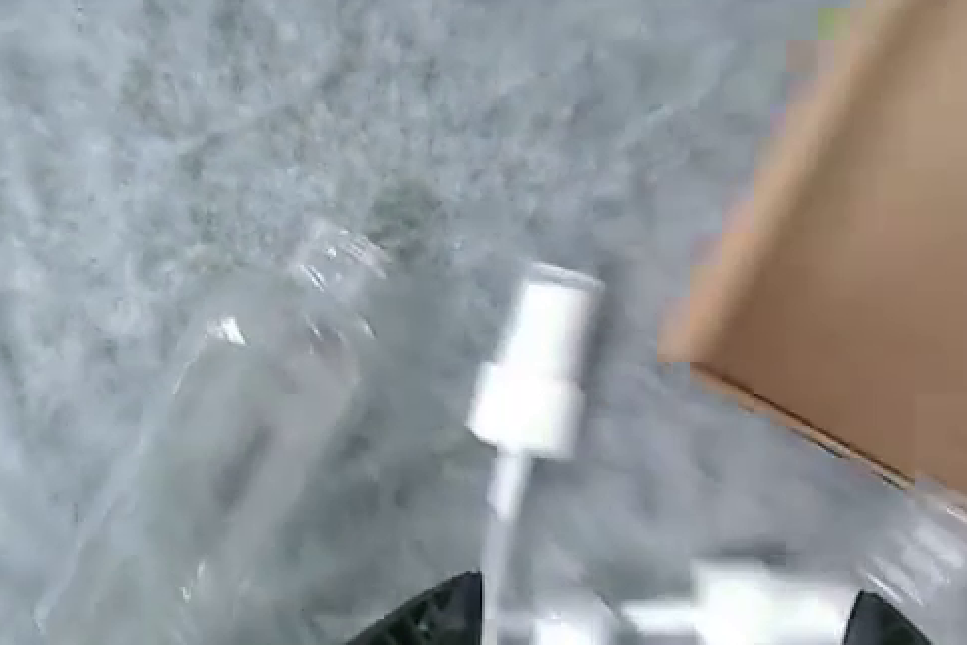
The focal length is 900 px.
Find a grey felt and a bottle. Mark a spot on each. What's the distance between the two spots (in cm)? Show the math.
Grey felt: pixel (133, 137), depth ~ 21.7 cm
Bottle: pixel (268, 376), depth ~ 22.2 cm
Difference across the image ~ 6.4 cm
Depth difference = 22.2 - 21.7 = 0.5 cm
Total distance = sqrt(difference across the image**2 + depth difference**2) = sqrt(6.4**2 + 0.5**2) = 6.4 cm
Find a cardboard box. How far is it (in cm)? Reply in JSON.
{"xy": [951, 286], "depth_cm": 21.2}
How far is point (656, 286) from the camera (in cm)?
21.4
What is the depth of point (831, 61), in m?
0.204
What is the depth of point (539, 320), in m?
0.212
